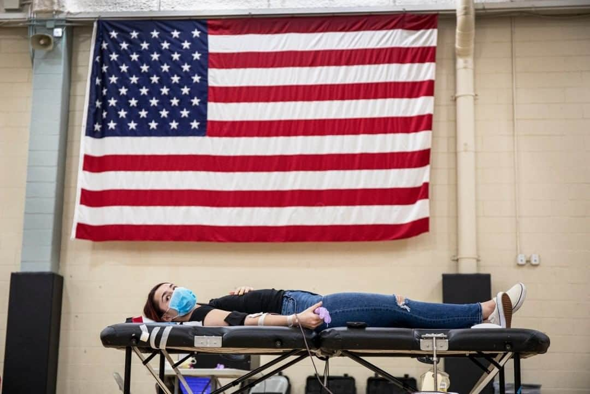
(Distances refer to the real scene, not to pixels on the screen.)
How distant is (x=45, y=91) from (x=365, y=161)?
10.6ft

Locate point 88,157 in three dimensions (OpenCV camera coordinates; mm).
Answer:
(-1976, -374, 6922)

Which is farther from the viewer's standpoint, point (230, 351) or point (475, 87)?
point (475, 87)

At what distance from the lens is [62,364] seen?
22.3ft

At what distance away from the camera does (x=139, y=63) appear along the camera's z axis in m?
7.11

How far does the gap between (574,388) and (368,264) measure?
6.87ft

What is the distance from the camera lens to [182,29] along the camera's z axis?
7.11m

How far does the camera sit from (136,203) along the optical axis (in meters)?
6.83

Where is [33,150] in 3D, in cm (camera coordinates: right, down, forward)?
(-255, -45, 703)

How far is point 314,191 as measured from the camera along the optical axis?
6691mm

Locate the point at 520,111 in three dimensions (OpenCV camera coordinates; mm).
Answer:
(2129, -801, 6809)

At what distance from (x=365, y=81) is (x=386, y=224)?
53.7 inches

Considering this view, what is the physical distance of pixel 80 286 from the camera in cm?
691

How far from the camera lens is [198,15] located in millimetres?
7098

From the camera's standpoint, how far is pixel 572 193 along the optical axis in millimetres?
6641

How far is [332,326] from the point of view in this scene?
352 cm

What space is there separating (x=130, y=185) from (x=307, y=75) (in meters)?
1.98

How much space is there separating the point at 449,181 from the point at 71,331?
12.6 ft

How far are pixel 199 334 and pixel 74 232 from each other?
12.8ft

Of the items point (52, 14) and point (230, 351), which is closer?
point (230, 351)

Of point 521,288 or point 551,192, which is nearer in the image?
point 521,288
